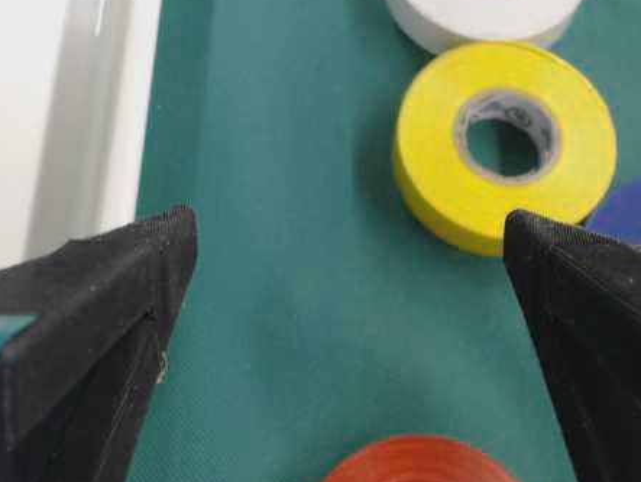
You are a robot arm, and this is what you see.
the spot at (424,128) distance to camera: 30 cm
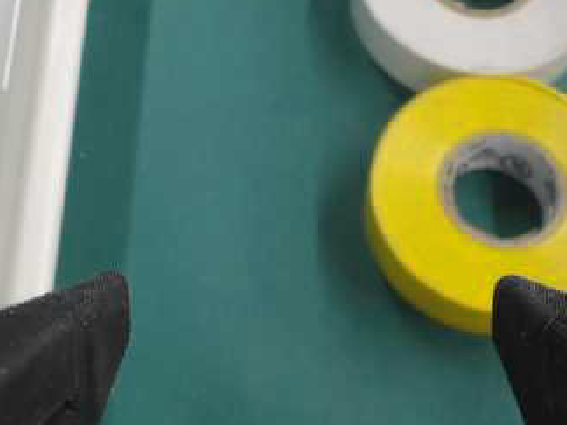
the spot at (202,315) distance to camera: 31 cm
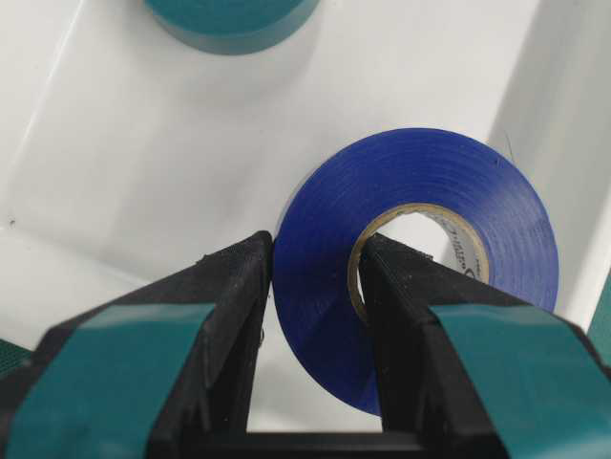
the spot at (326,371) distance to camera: 14 cm
